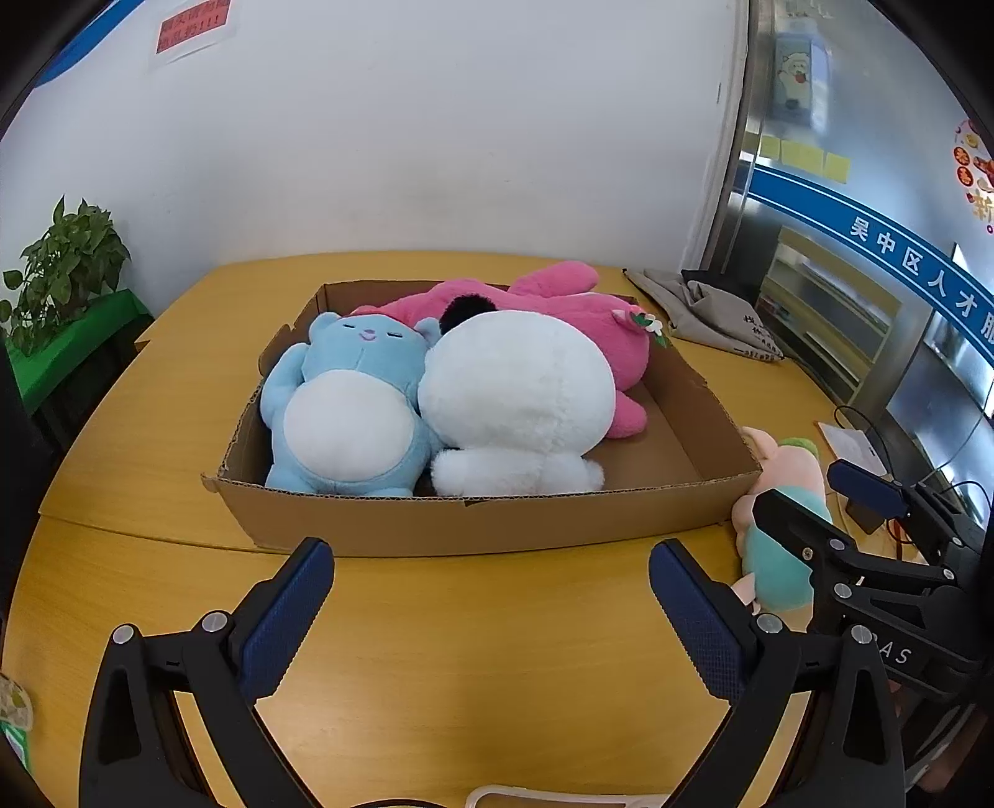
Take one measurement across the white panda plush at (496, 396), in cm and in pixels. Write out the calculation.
True span: about 15.3 cm
Opposite edges: (418, 396), (617, 396)
Apparent span = 617 - 418 = 199 px
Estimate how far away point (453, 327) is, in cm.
30.6
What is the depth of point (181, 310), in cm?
55.8
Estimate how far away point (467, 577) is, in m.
0.28
